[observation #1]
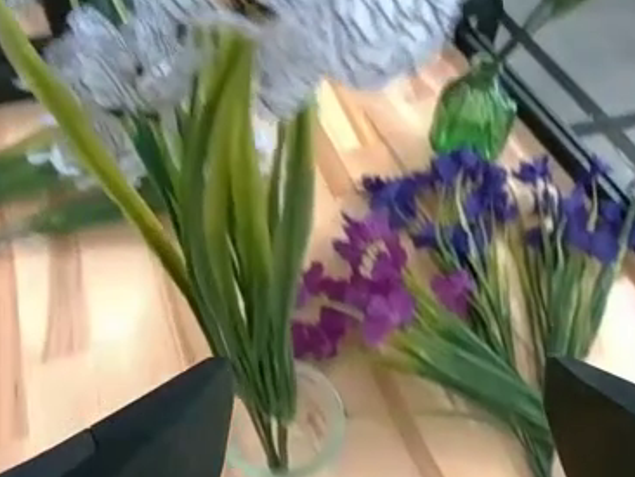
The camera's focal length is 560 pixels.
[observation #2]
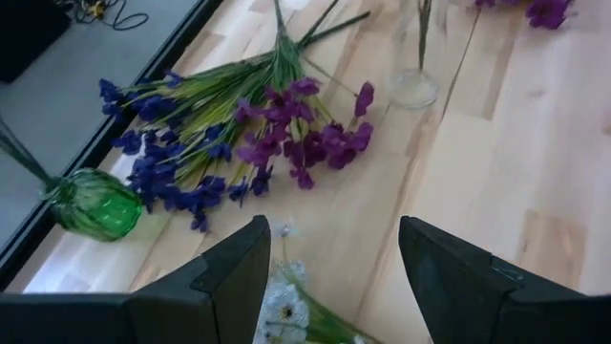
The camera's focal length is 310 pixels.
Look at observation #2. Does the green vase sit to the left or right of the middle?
left
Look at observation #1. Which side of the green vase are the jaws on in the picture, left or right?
left
